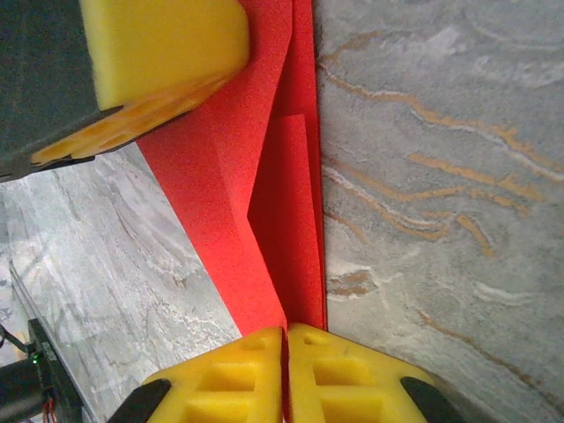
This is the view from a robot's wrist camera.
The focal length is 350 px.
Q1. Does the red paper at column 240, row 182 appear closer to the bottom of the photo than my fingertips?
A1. No.

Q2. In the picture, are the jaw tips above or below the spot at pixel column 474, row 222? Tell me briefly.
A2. The jaw tips appear below the spot at pixel column 474, row 222 in the picture.

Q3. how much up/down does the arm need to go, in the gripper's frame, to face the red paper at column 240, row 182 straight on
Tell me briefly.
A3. A correction of 0.037 meters up.

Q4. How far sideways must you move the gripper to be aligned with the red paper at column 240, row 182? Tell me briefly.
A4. Approximately 0.013 meters left.

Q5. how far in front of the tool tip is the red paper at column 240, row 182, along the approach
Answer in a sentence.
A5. The red paper at column 240, row 182 is 0.025 meters ahead.

